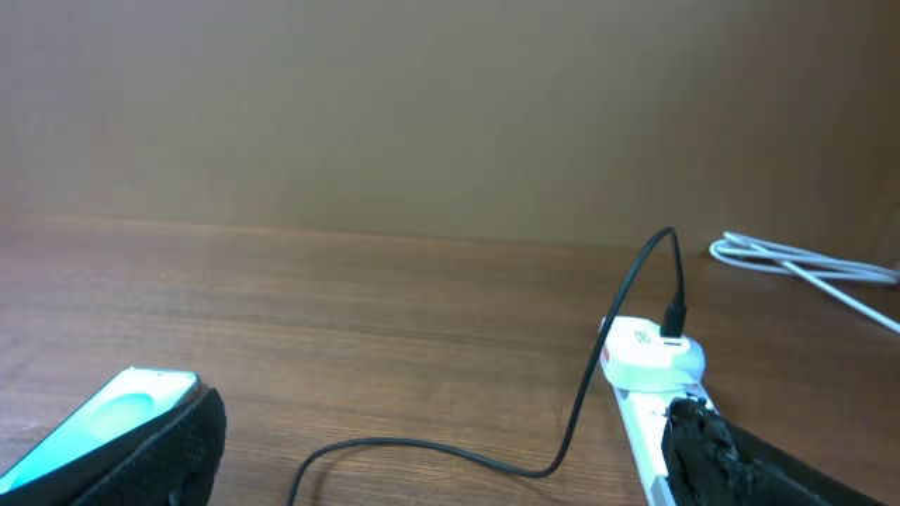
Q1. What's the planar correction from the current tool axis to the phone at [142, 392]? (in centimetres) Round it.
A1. left by 23, down by 17

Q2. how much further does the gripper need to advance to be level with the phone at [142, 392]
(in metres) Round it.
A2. 0.19

